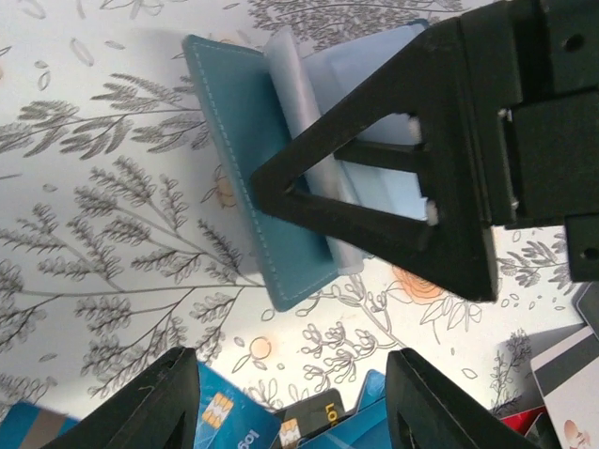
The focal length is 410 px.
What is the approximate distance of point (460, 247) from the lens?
100mm

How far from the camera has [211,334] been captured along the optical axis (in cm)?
16.1

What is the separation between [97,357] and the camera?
14.3 centimetres

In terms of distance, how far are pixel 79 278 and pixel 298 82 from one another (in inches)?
4.28

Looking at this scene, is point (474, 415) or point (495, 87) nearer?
point (474, 415)

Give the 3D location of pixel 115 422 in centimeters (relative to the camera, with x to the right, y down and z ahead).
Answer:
(-2.8, 3.0, 6.1)

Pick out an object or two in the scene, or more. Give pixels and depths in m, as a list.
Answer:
- card holder (254, 149): 0.148 m
- blue chip card (216, 421): 0.153 m

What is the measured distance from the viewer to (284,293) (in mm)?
140

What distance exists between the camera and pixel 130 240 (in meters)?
0.15

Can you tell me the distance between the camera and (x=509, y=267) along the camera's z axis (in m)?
0.24

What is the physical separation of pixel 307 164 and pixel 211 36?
10.6 centimetres

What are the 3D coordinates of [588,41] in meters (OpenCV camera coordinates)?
(0.053, -0.034, 0.076)

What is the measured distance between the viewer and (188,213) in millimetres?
167

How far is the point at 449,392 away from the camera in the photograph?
0.07 m

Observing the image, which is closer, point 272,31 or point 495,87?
point 495,87

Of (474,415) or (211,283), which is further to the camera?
(211,283)

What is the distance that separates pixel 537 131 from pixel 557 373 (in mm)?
183

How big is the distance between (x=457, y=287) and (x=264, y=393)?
0.10 m
